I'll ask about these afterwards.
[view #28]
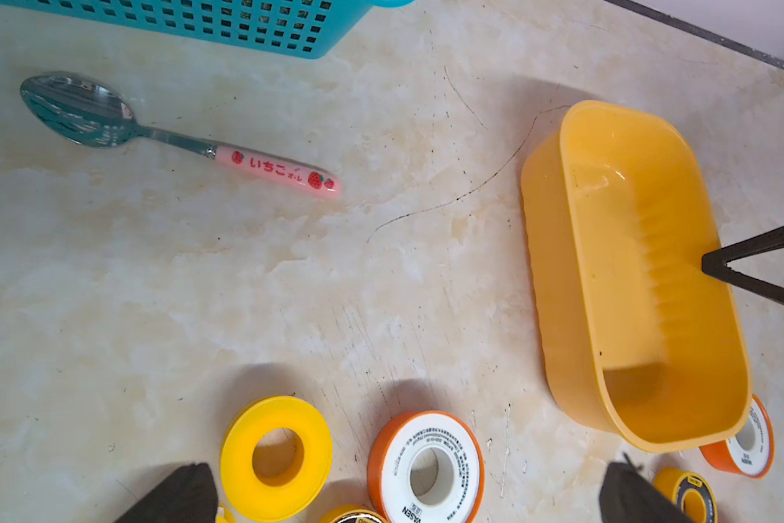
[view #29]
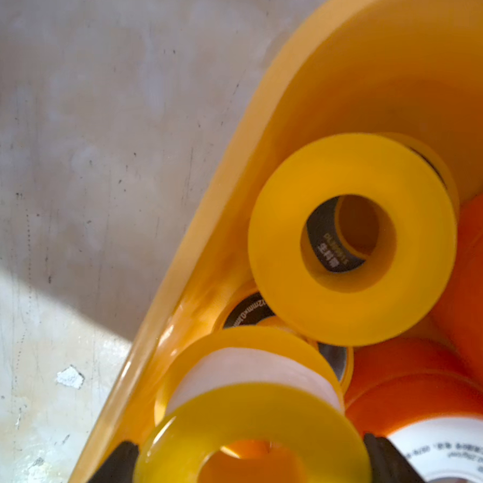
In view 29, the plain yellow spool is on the right.
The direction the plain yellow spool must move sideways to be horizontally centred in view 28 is right.
